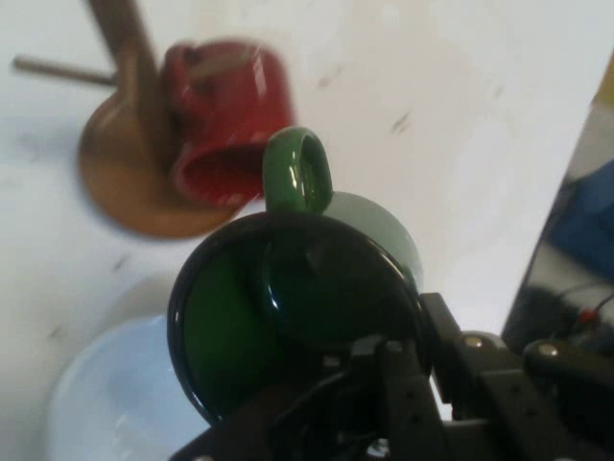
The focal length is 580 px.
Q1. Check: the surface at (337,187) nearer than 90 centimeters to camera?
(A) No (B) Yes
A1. B

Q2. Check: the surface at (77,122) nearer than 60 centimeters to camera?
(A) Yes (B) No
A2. A

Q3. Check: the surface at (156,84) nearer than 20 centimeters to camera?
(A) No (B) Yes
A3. A

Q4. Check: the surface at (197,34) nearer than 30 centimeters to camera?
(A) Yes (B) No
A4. B

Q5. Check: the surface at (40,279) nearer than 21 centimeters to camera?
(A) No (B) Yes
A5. A

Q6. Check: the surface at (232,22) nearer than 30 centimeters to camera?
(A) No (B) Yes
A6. A

